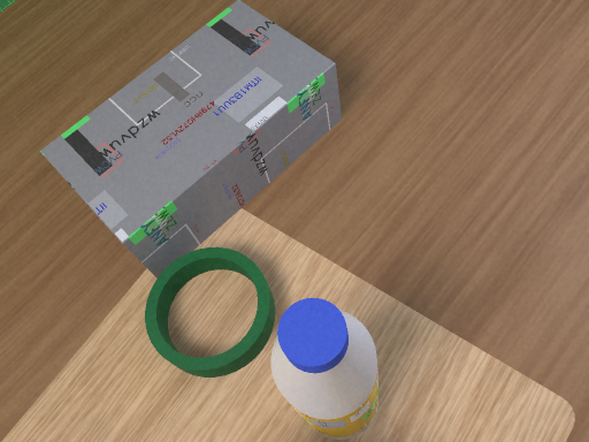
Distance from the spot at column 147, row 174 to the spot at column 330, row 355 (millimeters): 229
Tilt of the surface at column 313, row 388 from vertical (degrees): 23
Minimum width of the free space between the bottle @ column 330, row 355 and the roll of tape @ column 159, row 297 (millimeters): 38
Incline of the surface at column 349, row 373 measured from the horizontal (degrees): 67
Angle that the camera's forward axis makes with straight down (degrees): 29
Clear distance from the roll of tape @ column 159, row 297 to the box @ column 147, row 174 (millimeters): 9
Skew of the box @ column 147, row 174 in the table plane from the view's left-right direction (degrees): 44
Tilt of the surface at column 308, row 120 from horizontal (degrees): 90
